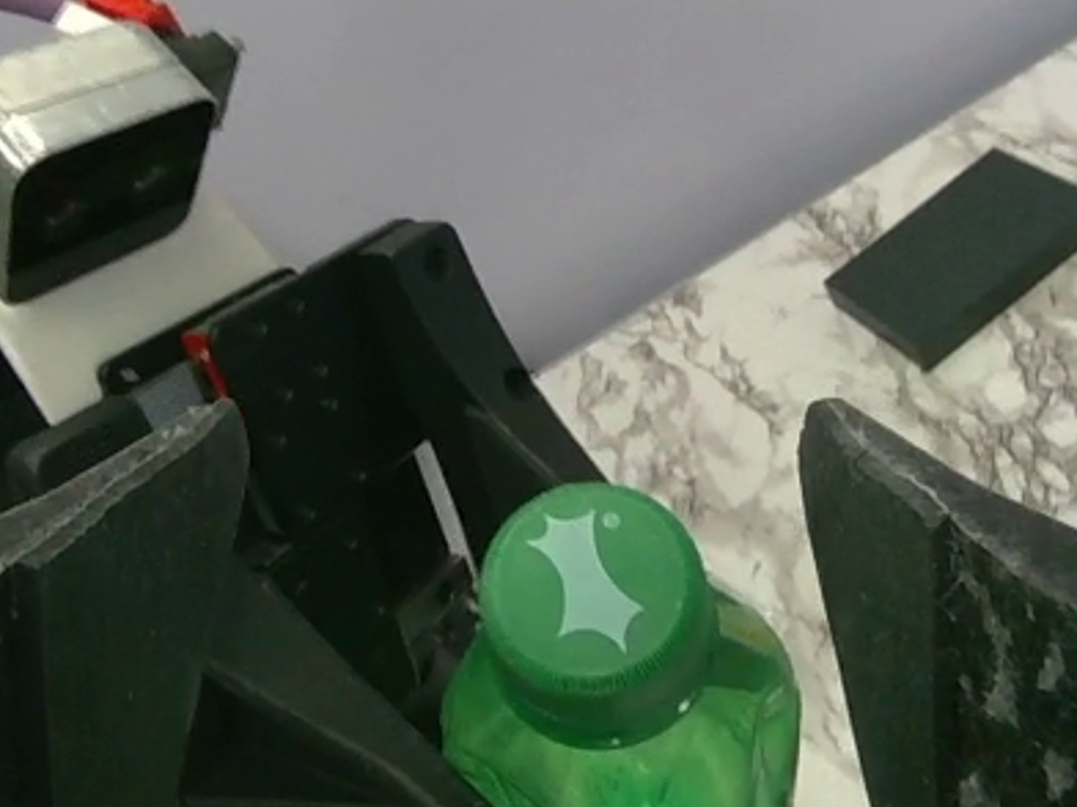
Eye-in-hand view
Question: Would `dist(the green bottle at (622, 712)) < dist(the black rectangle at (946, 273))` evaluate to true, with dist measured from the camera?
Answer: yes

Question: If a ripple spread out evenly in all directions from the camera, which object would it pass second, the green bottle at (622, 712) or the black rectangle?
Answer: the black rectangle

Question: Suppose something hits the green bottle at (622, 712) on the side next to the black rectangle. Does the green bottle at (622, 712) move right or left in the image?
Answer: left

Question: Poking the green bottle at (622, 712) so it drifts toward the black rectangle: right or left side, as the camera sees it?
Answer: left

